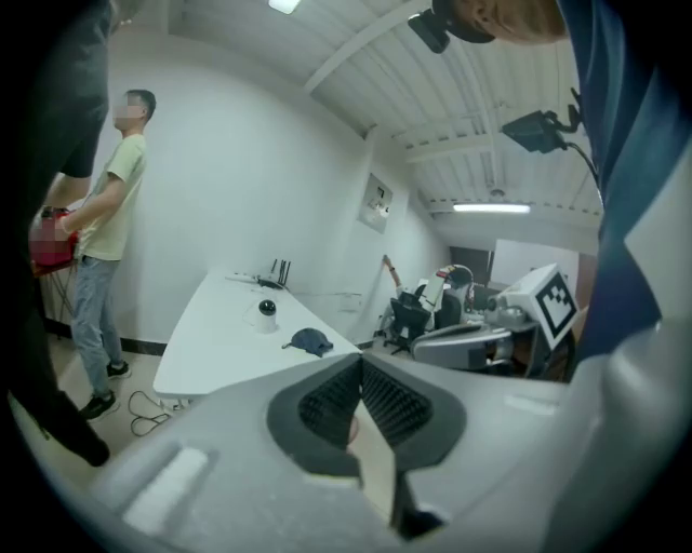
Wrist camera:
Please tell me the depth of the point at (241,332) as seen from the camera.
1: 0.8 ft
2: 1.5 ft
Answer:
2
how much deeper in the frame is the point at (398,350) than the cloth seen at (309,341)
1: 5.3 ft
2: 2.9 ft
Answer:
1
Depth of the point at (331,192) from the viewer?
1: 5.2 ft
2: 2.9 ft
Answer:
1
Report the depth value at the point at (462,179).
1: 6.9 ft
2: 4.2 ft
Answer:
1
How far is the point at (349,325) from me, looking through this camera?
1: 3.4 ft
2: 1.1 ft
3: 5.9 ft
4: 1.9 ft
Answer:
3
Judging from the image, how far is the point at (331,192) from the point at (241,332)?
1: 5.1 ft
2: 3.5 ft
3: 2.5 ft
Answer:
1
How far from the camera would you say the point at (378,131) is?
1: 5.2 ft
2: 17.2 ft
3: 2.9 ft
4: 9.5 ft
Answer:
1
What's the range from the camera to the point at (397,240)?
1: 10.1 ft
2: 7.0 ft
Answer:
2
